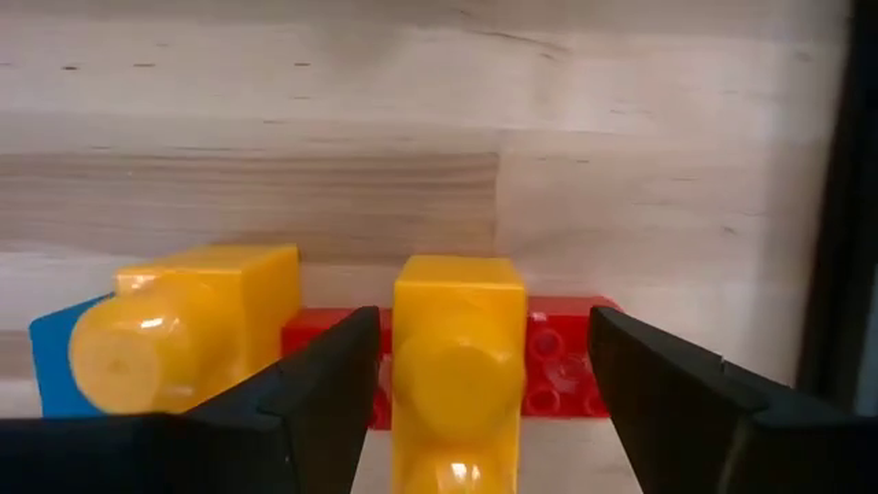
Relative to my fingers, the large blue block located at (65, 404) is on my left.
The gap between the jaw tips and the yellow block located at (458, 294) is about 13 mm.
